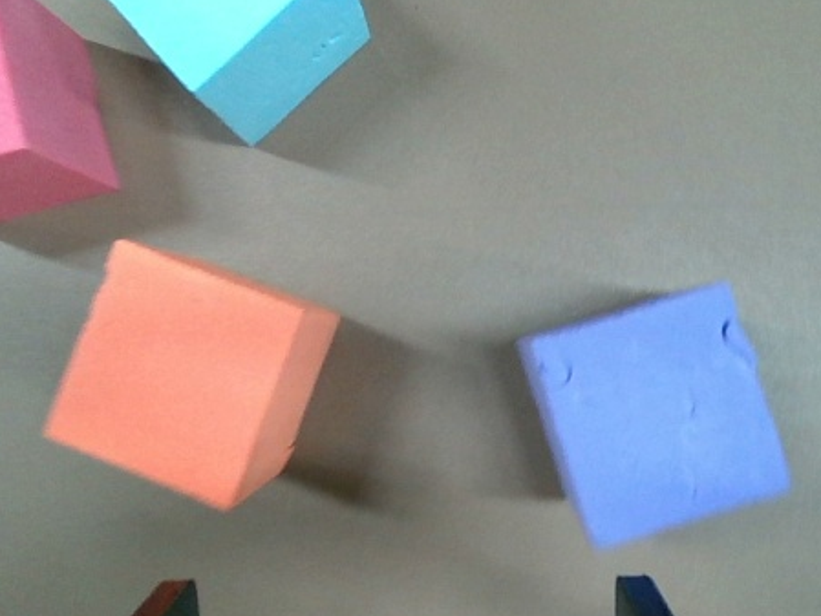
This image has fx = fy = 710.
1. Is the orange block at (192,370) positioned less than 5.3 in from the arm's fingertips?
Yes
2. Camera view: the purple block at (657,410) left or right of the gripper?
Right
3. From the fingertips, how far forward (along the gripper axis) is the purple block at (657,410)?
About 1.8 in
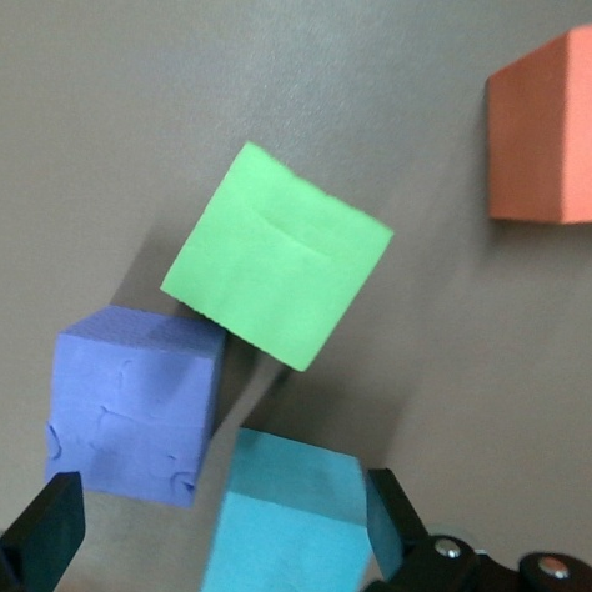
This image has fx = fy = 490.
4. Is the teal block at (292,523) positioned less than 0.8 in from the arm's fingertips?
No
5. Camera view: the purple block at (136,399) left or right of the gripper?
Left
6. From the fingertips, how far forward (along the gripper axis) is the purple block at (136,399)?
About 0.7 in
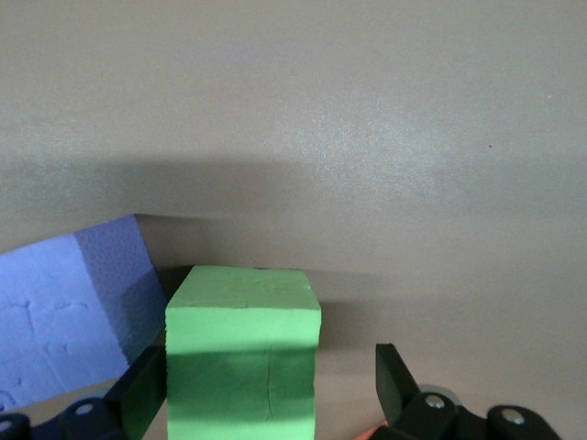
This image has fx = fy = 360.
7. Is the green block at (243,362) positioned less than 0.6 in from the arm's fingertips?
No
